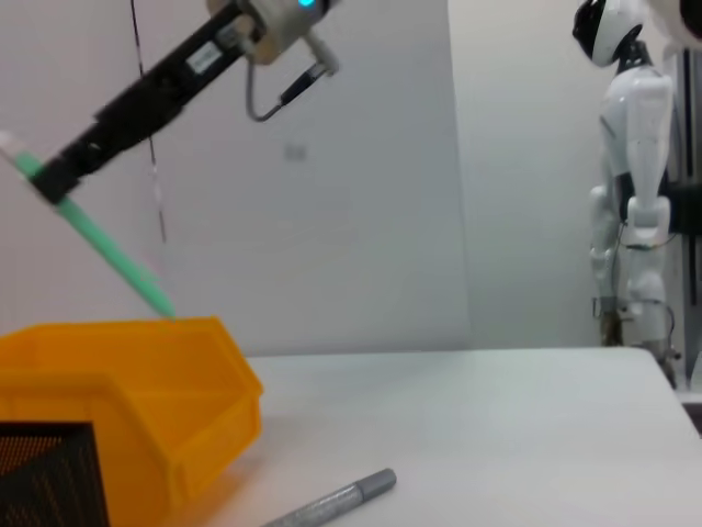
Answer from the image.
What is the distance between the camera and the grey stick @ <328, 503>? No need to be exact.

440 mm

depth from camera for the pen holder @ <44, 471>
No need to be exact.

312 mm

Along the viewing direction, how far away is the point at <517, 352>? No need to be exact.

770 mm

What distance separates the point at <336, 296> from the camera? No need to be exact.

843 mm

How far does the camera sit from the point at <470, 494>? No need to be exact.

456 mm

Estimate the camera's range to the point at <618, 83>. No need to be exact.

1858 mm

Say which is more distant from the camera: the point at <100, 368> or the point at <355, 54>.

The point at <355, 54>

